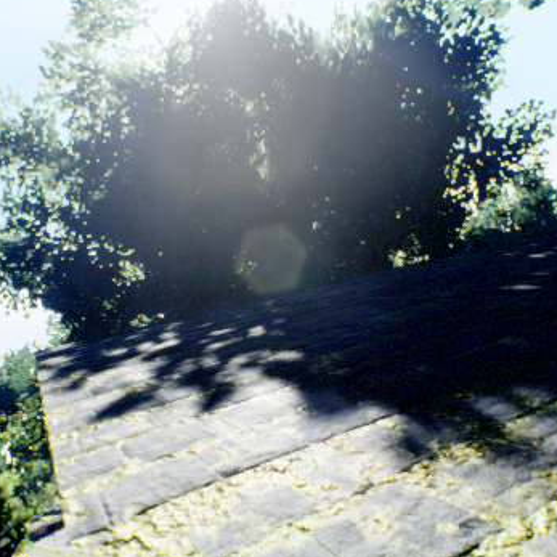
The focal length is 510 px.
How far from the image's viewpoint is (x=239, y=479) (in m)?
1.43

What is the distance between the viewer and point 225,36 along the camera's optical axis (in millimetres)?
22394

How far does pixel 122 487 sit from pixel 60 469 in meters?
0.42

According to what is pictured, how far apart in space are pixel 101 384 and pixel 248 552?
97.6 inches

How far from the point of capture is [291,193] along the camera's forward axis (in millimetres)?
22496

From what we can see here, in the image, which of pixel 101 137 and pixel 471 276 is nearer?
pixel 471 276

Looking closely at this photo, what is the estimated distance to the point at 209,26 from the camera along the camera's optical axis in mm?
22556

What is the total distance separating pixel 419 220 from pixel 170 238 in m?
12.9

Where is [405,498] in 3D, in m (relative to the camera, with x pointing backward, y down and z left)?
(-1.15, 0.52, -0.30)

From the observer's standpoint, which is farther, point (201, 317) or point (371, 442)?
point (201, 317)

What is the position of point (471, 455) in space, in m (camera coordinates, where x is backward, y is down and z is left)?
(-1.30, 0.47, -0.51)

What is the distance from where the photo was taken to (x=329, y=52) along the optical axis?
20.6m

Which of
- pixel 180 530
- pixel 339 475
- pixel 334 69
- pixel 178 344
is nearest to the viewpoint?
pixel 180 530

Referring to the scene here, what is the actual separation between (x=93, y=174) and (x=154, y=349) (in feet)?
66.7

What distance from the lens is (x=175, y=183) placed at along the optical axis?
2190 cm

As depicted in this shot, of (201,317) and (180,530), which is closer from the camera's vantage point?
(180,530)

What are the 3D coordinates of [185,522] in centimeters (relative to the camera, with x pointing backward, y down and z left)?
(-124, 62, 23)

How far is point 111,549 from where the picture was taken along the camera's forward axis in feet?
3.85

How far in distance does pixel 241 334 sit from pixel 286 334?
1.91 ft

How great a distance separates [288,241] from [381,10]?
948 centimetres

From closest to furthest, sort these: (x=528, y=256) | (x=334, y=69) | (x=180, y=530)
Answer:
(x=180, y=530), (x=528, y=256), (x=334, y=69)

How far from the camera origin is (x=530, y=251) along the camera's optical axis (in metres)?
6.75

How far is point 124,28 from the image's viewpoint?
22159 millimetres
